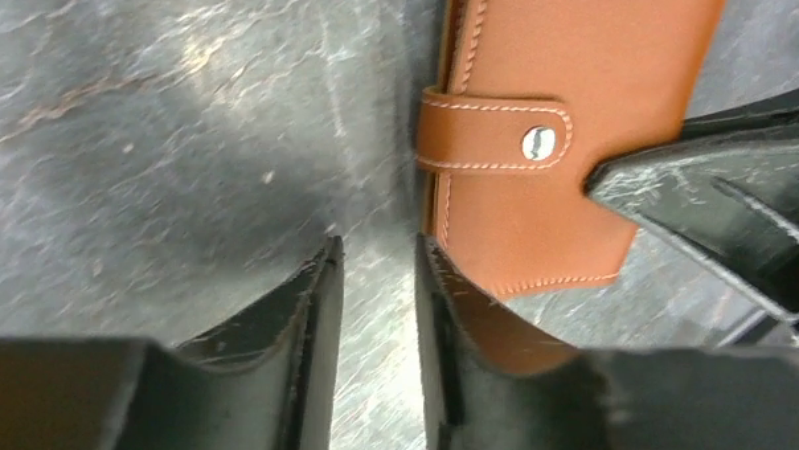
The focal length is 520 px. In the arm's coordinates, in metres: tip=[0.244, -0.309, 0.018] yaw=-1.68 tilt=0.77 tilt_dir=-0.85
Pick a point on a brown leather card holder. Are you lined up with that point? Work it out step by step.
Brown leather card holder: at (577, 37)
Spot straight below the gripper: (359, 241)
Offset right in the image ≈ 0.045 m
Offset up in the image ≈ 0.059 m
Image right, in the arm's axes = (cos(yaw), sin(yaw)) = (cos(-1.68), sin(-1.68)) = (-0.109, -0.994)
Image up, in the arm's axes = (-sin(yaw), cos(yaw)) = (0.994, -0.109)
Move = offset right × image right + offset up × image up = 0.045 × (-0.109, -0.994) + 0.059 × (0.994, -0.109) = (0.054, -0.051) m
Goal = tip + move = (0.244, -0.309) + (0.054, -0.051) = (0.298, -0.360) m
Length of the move = √(0.054² + (-0.051)²) = 0.074 m
Lined up (within 0.02 m)? 0.074 ≥ 0.02, so no
